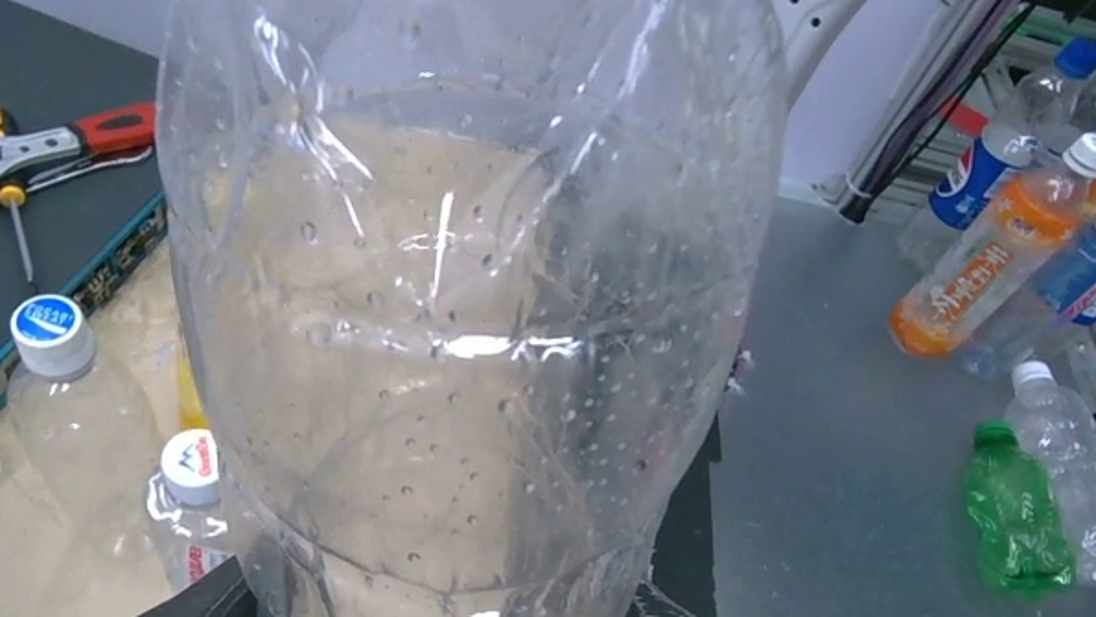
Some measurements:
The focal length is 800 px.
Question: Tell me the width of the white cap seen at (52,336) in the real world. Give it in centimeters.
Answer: Something like 3.0 centimeters.

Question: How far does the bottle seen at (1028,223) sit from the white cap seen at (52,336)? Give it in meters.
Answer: Close to 0.690 meters.

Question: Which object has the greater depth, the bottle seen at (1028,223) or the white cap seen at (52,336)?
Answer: The bottle is deeper.

